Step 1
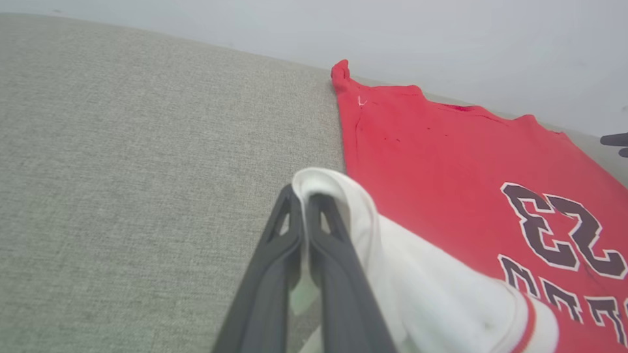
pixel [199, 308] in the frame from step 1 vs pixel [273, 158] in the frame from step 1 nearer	pixel [199, 308] in the frame from step 1
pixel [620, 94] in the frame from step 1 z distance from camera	63 centimeters
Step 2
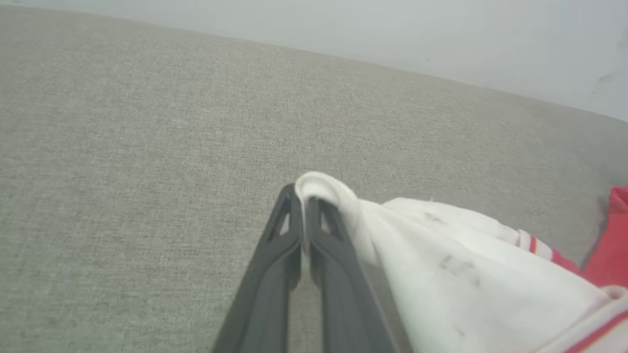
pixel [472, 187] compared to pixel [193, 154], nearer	pixel [193, 154]
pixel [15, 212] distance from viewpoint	15 centimeters
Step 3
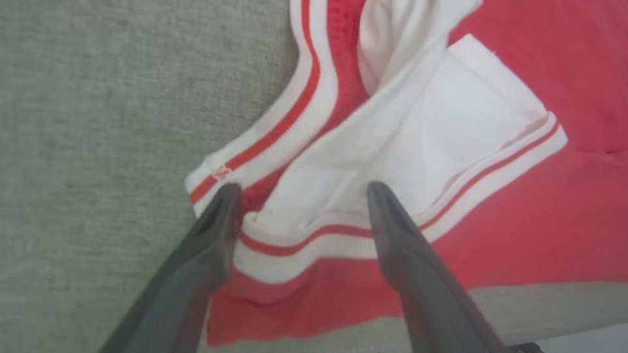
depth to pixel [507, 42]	16 centimeters
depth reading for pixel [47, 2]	9 centimeters
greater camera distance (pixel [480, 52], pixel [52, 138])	pixel [480, 52]
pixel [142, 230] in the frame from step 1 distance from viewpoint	17 centimeters
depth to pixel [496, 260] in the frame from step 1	21 centimeters
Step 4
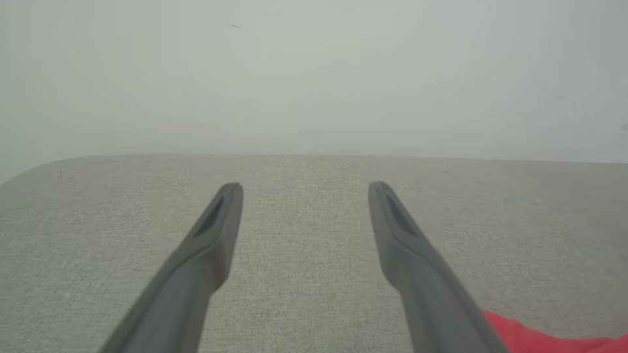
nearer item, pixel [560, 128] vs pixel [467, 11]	pixel [467, 11]
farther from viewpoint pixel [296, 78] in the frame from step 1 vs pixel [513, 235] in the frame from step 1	pixel [296, 78] in the frame from step 1
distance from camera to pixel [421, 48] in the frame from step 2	57 centimeters
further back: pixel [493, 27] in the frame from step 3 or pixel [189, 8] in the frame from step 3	pixel [493, 27] in the frame from step 3
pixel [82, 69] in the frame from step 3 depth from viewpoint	9 centimeters
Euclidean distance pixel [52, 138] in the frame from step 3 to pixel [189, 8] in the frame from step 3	6 centimeters
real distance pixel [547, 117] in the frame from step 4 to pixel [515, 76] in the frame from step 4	13 centimeters
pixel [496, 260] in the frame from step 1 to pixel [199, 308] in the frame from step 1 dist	19 centimeters
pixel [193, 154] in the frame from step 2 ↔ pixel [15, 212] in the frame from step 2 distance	9 centimeters
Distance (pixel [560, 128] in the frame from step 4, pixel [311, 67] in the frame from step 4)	55 centimeters
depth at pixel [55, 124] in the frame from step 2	20 centimeters
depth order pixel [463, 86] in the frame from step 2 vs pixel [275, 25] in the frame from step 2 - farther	pixel [275, 25] in the frame from step 2
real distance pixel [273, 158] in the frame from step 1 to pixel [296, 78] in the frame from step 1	15 centimeters
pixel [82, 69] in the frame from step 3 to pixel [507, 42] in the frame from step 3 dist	18 centimeters
